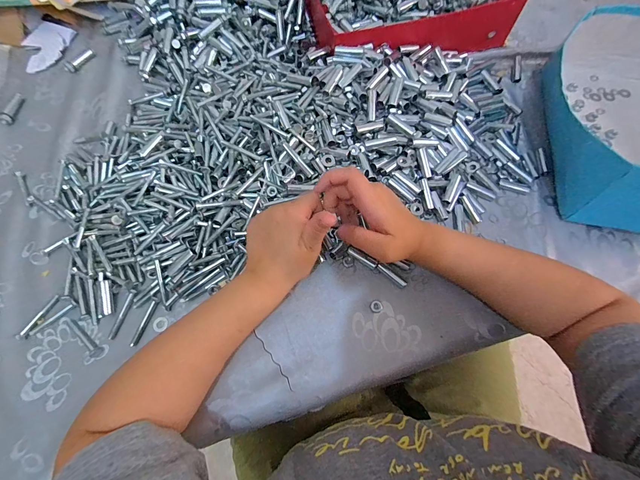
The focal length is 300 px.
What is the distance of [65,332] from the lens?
33.8 cm

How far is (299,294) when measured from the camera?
1.160 feet

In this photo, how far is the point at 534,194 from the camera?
15.63 inches

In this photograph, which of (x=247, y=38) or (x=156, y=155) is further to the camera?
(x=247, y=38)

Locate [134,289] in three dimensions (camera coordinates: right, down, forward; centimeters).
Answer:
(-21.8, 5.8, 35.2)

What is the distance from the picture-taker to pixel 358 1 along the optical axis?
0.449 metres

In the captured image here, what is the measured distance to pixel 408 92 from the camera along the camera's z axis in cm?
39.3

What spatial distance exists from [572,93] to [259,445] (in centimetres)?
72.9

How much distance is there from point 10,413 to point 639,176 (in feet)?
2.251

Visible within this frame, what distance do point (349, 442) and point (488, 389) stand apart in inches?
12.50

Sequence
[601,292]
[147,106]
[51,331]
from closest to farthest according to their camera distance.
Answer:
1. [601,292]
2. [51,331]
3. [147,106]

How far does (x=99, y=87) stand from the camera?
47.5 cm

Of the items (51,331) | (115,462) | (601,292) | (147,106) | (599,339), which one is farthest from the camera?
(147,106)

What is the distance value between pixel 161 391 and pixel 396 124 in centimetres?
38.0

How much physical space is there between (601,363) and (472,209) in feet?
0.651

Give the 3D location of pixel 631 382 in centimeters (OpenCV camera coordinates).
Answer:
(23.1, 10.6, 22.2)

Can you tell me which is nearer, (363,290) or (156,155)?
(363,290)

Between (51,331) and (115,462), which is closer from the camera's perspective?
(115,462)

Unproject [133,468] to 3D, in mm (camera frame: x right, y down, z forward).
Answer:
(-133, 163, 213)

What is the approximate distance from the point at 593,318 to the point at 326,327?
0.252 meters

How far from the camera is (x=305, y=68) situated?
41.6cm

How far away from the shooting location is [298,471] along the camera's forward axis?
0.269 meters

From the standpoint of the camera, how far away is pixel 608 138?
0.430m
